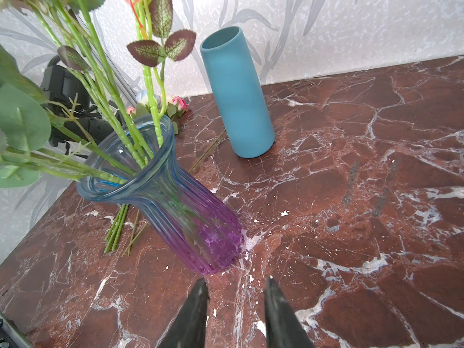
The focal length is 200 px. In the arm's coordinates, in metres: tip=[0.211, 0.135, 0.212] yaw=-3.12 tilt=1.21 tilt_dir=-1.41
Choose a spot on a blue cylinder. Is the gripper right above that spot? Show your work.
Blue cylinder: pixel (225, 52)
Where the gripper would land: (289, 330)
Error right in the picture ≈ -0.006 m
Error up in the picture ≈ 0.291 m
Picture right, in the arm's axes = (cos(yaw), sin(yaw)) = (cos(-3.12), sin(-3.12)) = (-1.000, -0.022)
Picture up, in the arm's axes = (-sin(yaw), cos(yaw)) = (0.022, -1.000)
Move = error right × picture right + error up × picture up = -0.006 × (-1.000, -0.022) + 0.291 × (0.022, -1.000) = (0.012, -0.291) m
New position = tip + move = (0.211, 0.135) + (0.012, -0.291) = (0.223, -0.156) m
Distance to move = √(0.012² + (-0.291)²) = 0.291 m
Lined up (within 0.02 m)? 0.291 ≥ 0.02, so no
